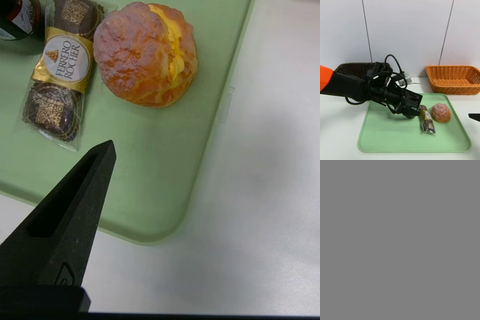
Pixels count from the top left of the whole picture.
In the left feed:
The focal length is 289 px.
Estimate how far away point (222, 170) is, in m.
0.229
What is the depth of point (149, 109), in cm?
24.2
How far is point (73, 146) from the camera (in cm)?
24.7
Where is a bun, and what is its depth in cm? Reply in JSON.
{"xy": [145, 54], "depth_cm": 18.8}
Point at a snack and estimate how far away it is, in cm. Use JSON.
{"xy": [62, 75], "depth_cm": 22.1}
